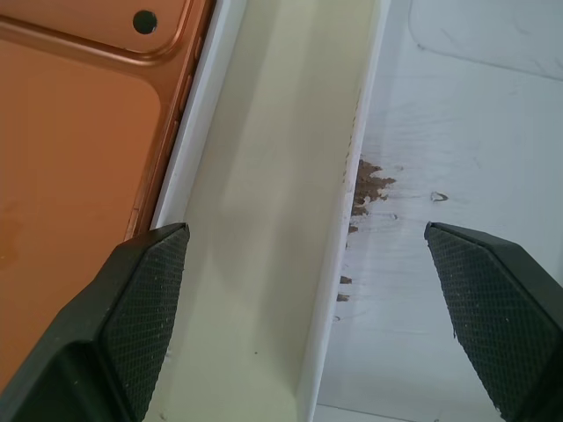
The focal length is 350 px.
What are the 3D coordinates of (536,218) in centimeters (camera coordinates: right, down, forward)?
(9.7, 0.3, 12.8)

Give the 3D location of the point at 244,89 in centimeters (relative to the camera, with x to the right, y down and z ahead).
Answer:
(-1.2, -4.5, 12.9)

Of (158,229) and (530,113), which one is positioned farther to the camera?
(530,113)

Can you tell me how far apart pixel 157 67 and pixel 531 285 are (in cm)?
10.5

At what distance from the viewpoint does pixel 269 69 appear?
0.130 metres

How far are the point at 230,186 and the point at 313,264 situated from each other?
0.136 ft

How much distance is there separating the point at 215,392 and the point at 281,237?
6.0 cm

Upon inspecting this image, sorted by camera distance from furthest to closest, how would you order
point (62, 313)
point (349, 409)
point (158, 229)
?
point (349, 409)
point (158, 229)
point (62, 313)

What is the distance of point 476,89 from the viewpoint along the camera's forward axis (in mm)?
130

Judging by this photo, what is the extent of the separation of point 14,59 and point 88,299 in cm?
8.0

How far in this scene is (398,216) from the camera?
5.03 inches

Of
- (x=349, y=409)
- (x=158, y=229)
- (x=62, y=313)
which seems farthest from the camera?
(x=349, y=409)

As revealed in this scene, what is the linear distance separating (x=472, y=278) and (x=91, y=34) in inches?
4.68

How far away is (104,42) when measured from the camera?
3.84 inches

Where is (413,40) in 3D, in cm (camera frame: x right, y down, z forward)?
(5.1, -6.4, 13.0)

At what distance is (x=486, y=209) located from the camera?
0.423 ft

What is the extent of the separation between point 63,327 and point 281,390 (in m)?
0.088

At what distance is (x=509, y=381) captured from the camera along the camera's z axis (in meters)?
0.067

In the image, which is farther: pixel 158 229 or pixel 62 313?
pixel 158 229

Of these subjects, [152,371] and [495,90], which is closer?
[152,371]

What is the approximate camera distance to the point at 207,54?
10.8 centimetres

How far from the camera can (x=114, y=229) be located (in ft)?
0.314

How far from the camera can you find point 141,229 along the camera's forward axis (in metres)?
0.100
